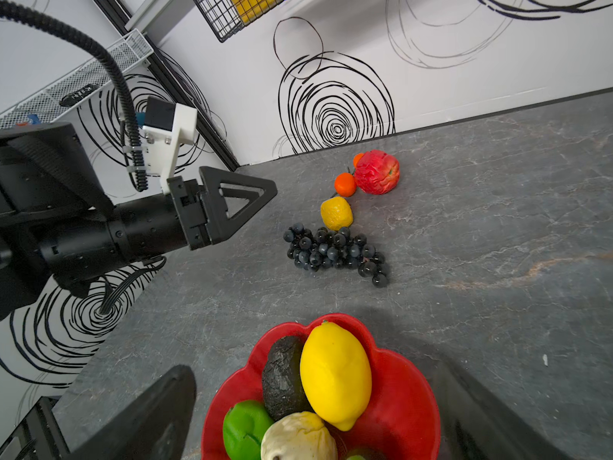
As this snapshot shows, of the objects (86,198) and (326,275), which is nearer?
(86,198)

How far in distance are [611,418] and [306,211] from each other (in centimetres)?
45.4

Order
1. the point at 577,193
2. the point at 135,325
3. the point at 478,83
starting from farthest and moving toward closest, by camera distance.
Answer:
1. the point at 135,325
2. the point at 478,83
3. the point at 577,193

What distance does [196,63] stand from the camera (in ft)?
2.38

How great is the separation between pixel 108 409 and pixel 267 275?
1.135 ft

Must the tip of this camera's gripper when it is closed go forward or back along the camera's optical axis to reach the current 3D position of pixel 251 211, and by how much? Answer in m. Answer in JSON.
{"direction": "forward", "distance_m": 0.168}

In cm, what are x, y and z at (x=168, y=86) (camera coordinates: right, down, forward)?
(-40.1, -39.2, 76.2)

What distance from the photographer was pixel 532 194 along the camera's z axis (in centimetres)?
32.0

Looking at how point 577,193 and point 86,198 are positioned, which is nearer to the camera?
point 86,198

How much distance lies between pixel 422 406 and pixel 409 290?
13.3cm

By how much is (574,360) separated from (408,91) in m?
0.48

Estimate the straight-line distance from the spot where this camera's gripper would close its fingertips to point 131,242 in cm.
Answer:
22.1

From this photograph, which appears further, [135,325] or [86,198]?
[135,325]

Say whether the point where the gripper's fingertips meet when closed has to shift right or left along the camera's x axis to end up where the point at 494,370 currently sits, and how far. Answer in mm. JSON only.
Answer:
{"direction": "right", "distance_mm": 172}

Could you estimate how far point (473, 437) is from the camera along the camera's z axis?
76 millimetres

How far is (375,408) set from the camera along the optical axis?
0.838ft

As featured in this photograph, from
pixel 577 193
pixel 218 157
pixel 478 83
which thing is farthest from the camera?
pixel 218 157

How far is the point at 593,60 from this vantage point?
1.212ft

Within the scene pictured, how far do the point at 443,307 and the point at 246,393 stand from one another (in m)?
0.25

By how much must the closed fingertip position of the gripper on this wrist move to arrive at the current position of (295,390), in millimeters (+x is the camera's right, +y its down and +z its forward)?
(-15, 101, 167)

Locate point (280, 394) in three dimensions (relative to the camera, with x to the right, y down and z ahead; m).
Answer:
(-0.026, 0.157, 0.264)

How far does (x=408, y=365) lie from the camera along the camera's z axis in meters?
0.23

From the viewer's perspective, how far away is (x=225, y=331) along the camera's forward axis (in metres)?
0.44

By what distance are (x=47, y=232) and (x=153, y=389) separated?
0.727 feet

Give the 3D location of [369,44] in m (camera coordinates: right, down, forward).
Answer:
(0.124, -0.340, 0.499)

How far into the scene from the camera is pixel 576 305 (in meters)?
0.23

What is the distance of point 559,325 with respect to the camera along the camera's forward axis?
0.23 metres
